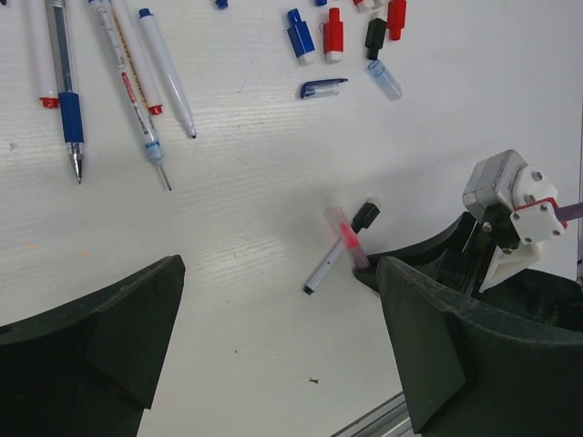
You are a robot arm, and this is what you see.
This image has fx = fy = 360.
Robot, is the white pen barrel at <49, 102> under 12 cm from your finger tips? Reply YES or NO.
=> NO
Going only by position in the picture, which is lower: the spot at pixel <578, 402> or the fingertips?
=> the spot at pixel <578, 402>
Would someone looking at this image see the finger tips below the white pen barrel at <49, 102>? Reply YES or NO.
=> YES
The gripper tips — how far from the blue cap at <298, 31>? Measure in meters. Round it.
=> 0.21 m
